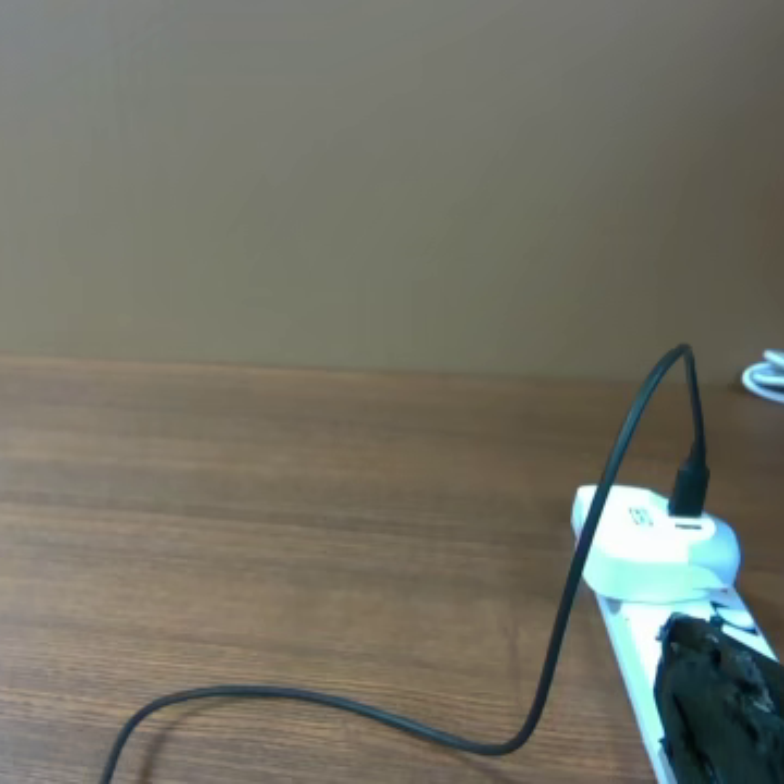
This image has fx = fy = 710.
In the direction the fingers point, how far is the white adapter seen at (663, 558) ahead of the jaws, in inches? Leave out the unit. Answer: 7.5
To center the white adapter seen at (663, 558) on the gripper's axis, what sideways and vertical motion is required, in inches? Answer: 6.2 to the right; 5.2 down
